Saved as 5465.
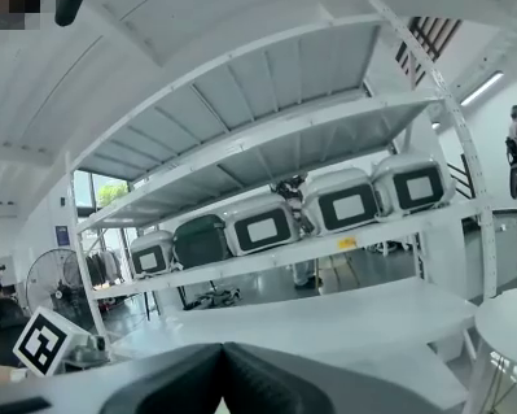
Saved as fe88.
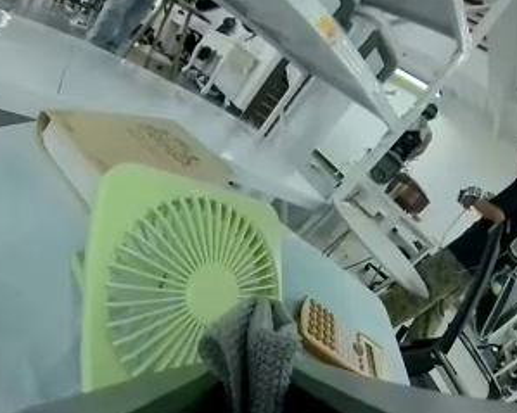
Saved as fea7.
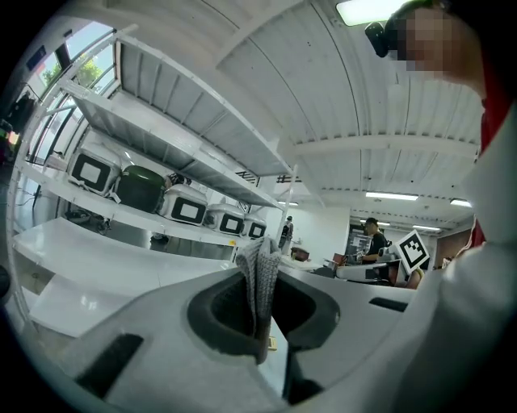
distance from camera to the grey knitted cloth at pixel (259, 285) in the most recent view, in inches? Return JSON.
{"value_in": 3.0}

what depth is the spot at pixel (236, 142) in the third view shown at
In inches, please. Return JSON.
{"value_in": 43.7}

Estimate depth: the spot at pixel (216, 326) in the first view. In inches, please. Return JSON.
{"value_in": 38.4}

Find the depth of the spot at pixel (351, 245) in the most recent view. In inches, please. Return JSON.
{"value_in": 196.2}

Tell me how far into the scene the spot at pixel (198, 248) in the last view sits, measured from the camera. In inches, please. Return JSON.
{"value_in": 109.9}

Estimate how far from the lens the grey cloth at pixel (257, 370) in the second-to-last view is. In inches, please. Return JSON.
{"value_in": 2.9}

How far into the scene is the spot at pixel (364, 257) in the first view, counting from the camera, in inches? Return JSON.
{"value_in": 137.7}

